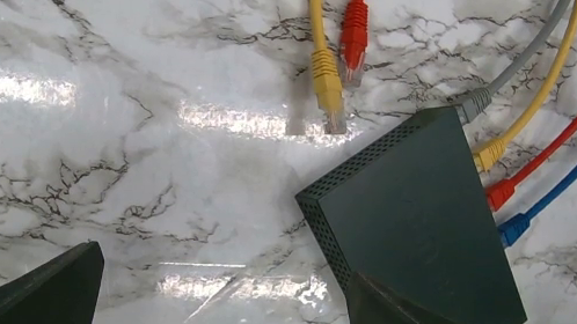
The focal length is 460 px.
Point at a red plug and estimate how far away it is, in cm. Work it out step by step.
Pixel: (355, 37)
Edge pixels: (354, 1), (354, 76)
Span in the image = 76 - 1 = 75 px
Actual span ≈ 3.8 cm
Depth = focal length · actual span / span in the image = 460 · 3.8 / 75 = 23.3 cm
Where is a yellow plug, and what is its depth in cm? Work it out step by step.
Pixel: (326, 80)
Edge pixels: (323, 48), (334, 133)
Span in the image = √((334 - 323)² + (133 - 48)²) = 86 px
Actual span ≈ 4.3 cm
Depth = focal length · actual span / span in the image = 460 · 4.3 / 86 = 23.0 cm
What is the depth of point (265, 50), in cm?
23.2
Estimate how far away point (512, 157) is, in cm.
30.4
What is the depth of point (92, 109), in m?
0.208
